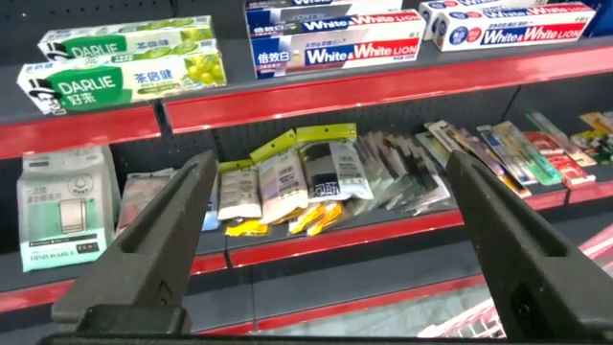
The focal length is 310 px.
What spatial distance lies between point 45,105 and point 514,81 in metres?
0.614

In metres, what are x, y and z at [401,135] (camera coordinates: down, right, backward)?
(-0.103, 0.268, -0.865)

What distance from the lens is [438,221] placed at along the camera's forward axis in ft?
2.370

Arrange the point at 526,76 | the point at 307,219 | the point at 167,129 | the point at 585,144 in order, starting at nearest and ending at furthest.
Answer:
the point at 167,129 < the point at 526,76 < the point at 307,219 < the point at 585,144

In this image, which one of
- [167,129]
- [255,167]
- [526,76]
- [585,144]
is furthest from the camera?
[585,144]

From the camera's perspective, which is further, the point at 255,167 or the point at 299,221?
the point at 255,167

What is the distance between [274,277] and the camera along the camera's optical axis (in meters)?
1.020

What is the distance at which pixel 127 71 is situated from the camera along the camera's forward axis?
36.1 centimetres

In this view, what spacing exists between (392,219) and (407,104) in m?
0.325

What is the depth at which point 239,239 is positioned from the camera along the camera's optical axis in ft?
2.354

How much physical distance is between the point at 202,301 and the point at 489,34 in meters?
0.990

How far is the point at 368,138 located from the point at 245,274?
58.3 centimetres

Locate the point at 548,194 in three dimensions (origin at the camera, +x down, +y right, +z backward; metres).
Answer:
(0.051, 0.604, -0.777)

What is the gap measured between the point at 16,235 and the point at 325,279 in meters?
0.817

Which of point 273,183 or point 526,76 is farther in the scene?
point 273,183

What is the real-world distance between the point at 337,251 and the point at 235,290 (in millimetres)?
352

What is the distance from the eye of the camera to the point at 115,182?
0.739 metres

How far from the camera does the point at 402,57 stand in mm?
423

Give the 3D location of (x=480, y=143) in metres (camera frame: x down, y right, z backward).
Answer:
(-0.082, 0.484, -0.866)

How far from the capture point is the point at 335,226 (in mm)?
709

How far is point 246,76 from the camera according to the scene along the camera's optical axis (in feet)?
1.359

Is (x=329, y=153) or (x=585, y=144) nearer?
(x=329, y=153)

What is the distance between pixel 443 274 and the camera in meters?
1.014
